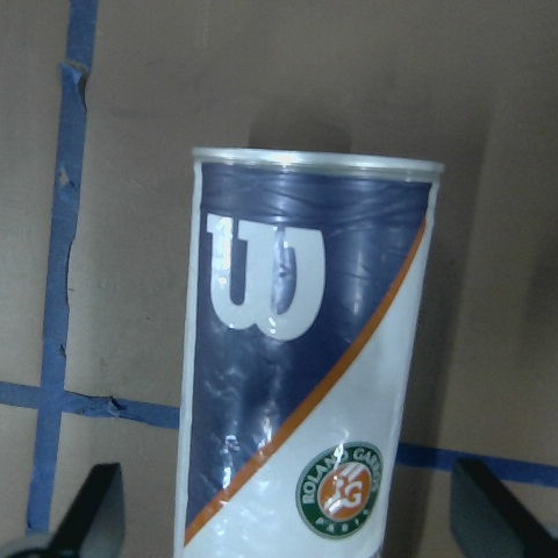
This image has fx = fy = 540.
* **camera-to-tennis ball bucket seen at (306, 372) distance (inches):** 6
